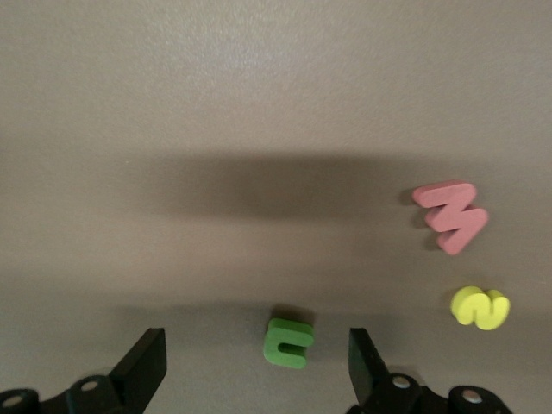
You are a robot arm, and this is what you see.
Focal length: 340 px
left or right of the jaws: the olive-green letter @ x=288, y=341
Right
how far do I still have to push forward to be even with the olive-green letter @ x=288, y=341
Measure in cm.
~0.6 centimetres
